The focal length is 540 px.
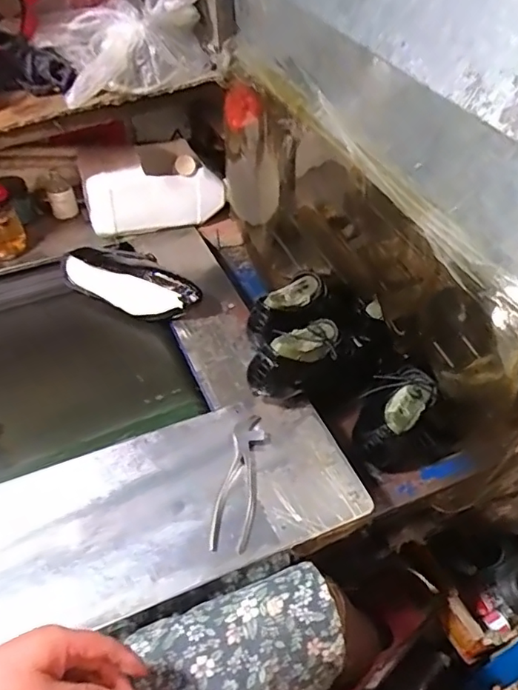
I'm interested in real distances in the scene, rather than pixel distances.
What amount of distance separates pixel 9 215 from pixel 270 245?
462mm

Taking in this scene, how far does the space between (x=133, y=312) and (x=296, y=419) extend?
35.0 centimetres

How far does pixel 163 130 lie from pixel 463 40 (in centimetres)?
73.7

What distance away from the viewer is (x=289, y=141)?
92.6cm

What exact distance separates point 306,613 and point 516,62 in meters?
0.528

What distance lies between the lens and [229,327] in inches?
35.02

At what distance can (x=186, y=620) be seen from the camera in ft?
1.757

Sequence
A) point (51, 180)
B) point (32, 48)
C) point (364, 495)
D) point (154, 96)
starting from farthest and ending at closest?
point (51, 180) > point (154, 96) > point (32, 48) > point (364, 495)

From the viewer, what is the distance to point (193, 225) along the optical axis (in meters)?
1.086

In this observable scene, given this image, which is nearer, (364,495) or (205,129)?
(364,495)

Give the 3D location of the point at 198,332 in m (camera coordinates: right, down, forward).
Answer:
(-0.099, -0.019, 0.885)

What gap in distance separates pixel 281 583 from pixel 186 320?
1.565ft

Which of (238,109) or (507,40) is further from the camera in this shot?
(238,109)

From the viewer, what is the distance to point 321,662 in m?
0.529

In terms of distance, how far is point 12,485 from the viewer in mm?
678

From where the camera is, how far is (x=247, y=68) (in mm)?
893

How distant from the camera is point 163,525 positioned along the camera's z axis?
0.645 meters

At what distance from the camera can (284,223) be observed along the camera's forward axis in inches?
38.68

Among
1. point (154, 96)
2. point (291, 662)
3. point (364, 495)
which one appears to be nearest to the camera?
point (291, 662)

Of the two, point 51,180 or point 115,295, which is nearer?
point 115,295

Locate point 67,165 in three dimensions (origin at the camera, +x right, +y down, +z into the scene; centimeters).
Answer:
(-37.6, -35.2, 108.1)

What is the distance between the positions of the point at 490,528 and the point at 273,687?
28.80 inches

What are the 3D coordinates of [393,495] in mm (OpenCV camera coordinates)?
(190, 214, 758)
